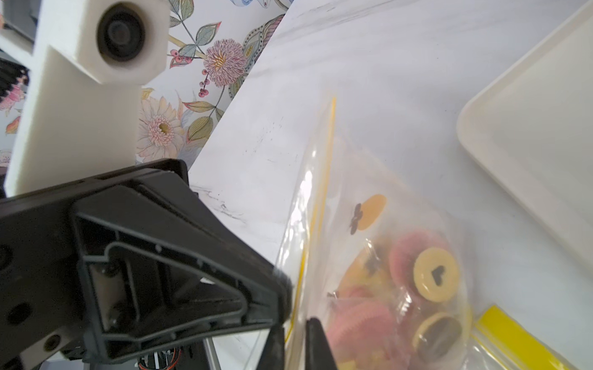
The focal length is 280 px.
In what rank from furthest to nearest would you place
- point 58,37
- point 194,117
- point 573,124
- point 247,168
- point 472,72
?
point 194,117 → point 247,168 → point 472,72 → point 573,124 → point 58,37

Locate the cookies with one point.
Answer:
(435, 275)

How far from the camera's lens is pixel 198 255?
9.6 centimetres

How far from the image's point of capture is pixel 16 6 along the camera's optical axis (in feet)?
0.28

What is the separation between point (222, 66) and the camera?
0.57m

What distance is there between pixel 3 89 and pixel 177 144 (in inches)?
20.36

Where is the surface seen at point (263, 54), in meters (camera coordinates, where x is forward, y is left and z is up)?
(0.535, 0.064, 0.232)

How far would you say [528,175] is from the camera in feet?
0.67

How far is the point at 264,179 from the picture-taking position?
41.1cm

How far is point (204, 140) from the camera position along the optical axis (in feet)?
2.08

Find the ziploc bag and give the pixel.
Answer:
[377,247]

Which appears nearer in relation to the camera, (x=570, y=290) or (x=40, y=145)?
(x=40, y=145)

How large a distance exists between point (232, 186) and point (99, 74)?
0.37 meters

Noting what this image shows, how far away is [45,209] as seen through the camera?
9.1 cm

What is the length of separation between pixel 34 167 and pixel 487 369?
26.7cm

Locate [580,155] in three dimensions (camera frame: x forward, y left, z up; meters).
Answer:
(0.191, -0.188, 0.018)

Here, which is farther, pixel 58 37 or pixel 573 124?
pixel 573 124

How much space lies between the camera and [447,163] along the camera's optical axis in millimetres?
248
